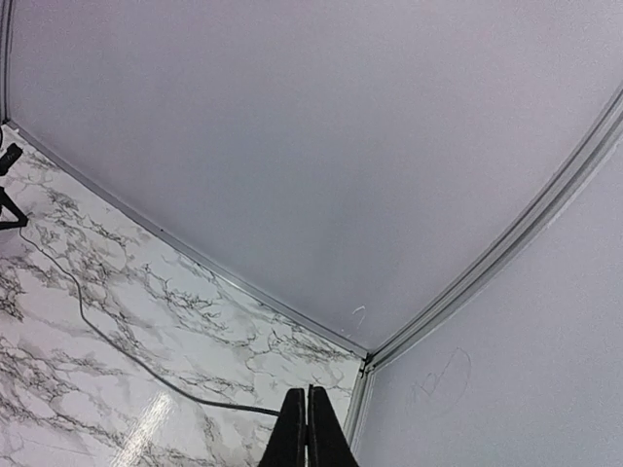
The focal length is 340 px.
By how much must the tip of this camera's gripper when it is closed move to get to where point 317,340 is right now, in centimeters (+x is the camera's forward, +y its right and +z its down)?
(55.2, 2.8, 16.6)

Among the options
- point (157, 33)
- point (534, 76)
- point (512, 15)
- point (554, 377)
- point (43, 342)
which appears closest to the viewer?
point (554, 377)

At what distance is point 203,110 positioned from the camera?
51.0 centimetres

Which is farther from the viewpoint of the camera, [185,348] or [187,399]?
[185,348]

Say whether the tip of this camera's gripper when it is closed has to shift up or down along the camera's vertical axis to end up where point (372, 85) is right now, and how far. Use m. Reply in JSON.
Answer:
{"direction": "up", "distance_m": 0.248}

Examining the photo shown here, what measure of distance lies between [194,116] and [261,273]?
1.067ft

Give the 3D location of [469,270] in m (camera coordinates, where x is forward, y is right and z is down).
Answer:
(0.511, 0.277, 0.067)

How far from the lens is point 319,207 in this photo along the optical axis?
1.779 feet

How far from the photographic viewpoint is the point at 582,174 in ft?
1.17

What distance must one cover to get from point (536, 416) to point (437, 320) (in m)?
0.31

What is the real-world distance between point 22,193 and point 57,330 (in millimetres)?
347

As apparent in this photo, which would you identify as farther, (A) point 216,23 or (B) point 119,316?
(B) point 119,316

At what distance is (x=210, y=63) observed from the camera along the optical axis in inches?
18.25

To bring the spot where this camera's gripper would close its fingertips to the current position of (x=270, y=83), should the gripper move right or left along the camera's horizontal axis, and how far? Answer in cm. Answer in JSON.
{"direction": "left", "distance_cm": 5.0}

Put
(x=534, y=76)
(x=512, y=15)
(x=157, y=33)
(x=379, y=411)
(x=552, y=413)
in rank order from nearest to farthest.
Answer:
1. (x=552, y=413)
2. (x=512, y=15)
3. (x=534, y=76)
4. (x=157, y=33)
5. (x=379, y=411)

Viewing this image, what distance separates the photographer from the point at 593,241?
11.86 inches

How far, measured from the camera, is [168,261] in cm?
62.4

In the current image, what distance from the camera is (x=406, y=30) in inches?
14.39

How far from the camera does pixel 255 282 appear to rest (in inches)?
26.58

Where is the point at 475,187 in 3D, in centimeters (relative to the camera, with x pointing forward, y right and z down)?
(44.6, 25.2, -6.4)

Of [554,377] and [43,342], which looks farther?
[43,342]

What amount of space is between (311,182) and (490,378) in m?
0.39

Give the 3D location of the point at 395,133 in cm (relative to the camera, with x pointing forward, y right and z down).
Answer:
(44.4, 12.9, -13.5)

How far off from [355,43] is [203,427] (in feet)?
1.92

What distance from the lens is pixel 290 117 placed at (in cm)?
47.7

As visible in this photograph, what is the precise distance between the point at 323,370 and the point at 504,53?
60.1 centimetres

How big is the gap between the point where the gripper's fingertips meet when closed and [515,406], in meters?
0.34
